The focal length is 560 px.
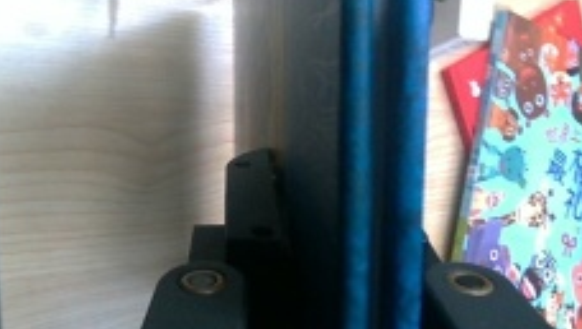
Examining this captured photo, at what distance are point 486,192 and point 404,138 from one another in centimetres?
43.3

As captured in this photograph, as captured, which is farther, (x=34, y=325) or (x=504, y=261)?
(x=504, y=261)

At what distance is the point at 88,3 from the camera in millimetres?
318

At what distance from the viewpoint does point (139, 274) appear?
33.8cm

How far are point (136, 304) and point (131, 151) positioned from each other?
96 mm

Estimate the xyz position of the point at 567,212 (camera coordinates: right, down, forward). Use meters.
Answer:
(0.250, 0.045, 0.523)

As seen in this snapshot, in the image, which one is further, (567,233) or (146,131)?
(567,233)

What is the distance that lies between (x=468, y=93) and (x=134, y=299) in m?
0.307

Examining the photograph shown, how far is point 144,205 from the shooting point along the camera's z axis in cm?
33.9

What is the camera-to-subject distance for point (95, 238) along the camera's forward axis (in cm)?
32.4

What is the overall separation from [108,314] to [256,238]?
0.279 metres

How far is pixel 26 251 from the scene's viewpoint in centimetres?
30.4

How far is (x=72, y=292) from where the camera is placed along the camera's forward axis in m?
0.317

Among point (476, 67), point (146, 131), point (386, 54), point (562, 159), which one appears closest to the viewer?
point (386, 54)

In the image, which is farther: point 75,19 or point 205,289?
point 75,19

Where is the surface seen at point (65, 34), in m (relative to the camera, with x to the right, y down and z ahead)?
(-0.130, -0.075, 0.312)

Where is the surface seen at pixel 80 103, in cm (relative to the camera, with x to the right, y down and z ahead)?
(-12.4, -3.6, 31.7)

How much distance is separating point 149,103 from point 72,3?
0.071m

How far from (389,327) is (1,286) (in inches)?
11.73

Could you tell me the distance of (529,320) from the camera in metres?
0.068

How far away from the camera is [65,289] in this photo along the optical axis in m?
0.315

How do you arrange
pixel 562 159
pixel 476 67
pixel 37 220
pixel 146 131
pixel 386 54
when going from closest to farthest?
pixel 386 54, pixel 37 220, pixel 146 131, pixel 476 67, pixel 562 159

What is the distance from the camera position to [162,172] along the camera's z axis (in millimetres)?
344
